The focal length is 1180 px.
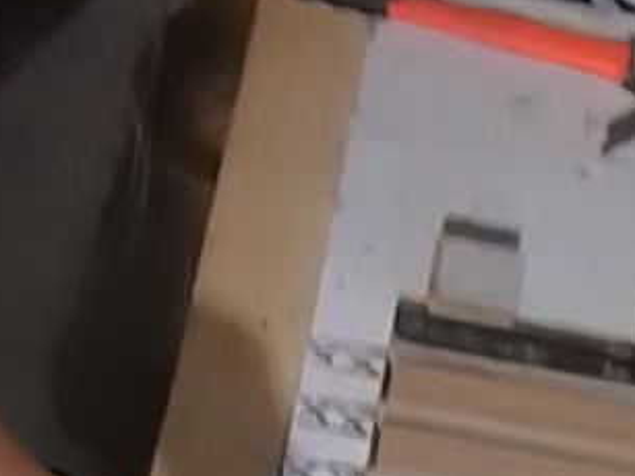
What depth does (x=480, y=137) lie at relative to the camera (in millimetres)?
633

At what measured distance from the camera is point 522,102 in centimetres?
63.9

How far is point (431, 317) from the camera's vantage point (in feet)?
1.843

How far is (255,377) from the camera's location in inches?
23.42

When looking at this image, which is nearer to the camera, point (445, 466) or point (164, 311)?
point (445, 466)

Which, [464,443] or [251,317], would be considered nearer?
[464,443]

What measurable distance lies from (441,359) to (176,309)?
81.2 cm

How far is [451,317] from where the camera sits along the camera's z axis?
0.562m

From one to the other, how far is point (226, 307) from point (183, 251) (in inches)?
30.11

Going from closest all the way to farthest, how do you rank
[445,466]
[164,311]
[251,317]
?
[445,466] < [251,317] < [164,311]

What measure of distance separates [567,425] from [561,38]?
224mm

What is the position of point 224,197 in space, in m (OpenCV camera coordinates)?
(-0.050, -0.021, 0.628)

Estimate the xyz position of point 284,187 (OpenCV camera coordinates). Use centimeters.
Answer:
(-1.7, -2.7, 62.3)

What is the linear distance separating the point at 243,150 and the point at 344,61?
7.5 cm

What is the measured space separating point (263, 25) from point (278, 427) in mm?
220

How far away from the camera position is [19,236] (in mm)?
1395

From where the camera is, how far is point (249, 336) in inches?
23.62

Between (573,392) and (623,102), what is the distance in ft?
0.573

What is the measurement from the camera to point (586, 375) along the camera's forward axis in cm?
55.5

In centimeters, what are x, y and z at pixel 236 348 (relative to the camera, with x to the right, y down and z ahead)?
(-4.1, 5.7, 60.0)

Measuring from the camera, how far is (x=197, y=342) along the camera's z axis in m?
0.605

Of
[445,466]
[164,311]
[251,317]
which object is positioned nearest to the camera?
[445,466]
